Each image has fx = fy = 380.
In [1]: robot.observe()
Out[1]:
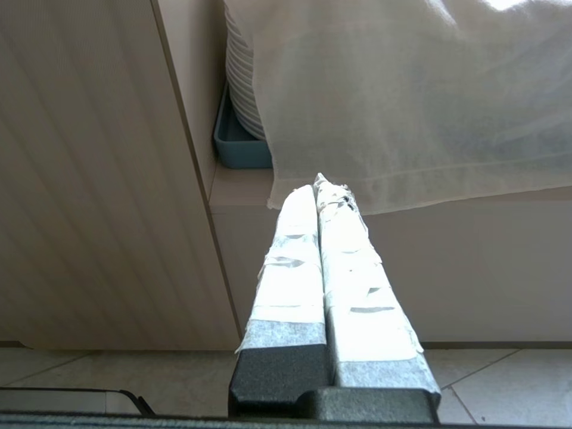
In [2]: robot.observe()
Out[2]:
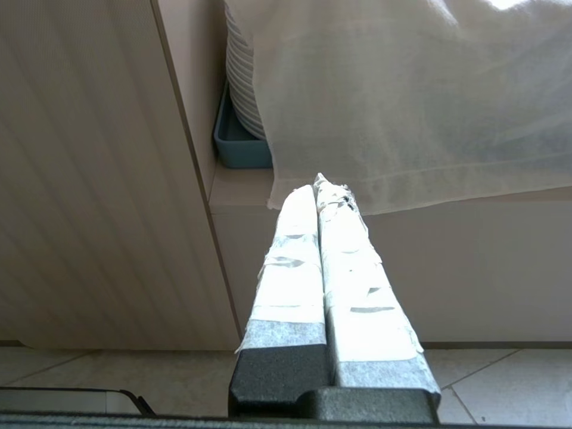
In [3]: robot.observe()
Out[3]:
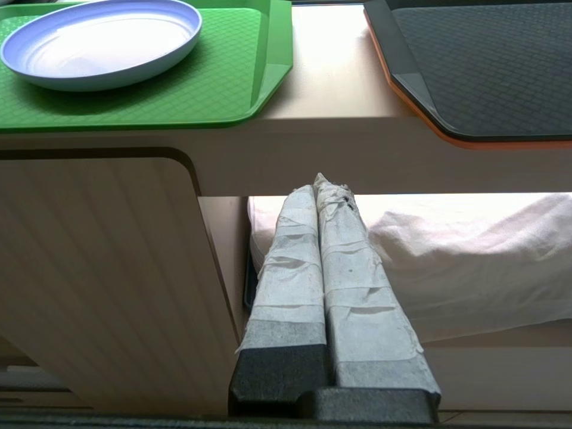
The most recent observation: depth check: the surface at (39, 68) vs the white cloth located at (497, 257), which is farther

white cloth located at (497, 257)

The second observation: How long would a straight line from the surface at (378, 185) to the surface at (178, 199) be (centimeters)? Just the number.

21.7

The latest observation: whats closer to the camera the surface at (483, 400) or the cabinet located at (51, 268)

cabinet located at (51, 268)

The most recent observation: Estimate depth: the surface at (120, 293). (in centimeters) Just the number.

53.9

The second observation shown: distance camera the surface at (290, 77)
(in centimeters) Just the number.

38.9

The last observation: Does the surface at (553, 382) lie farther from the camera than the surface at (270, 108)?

yes

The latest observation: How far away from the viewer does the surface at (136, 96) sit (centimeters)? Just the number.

35.3

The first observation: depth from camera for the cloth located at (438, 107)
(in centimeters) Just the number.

40.4

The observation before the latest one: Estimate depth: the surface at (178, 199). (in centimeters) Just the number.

41.4

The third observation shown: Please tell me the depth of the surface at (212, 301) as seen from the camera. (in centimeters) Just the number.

54.9

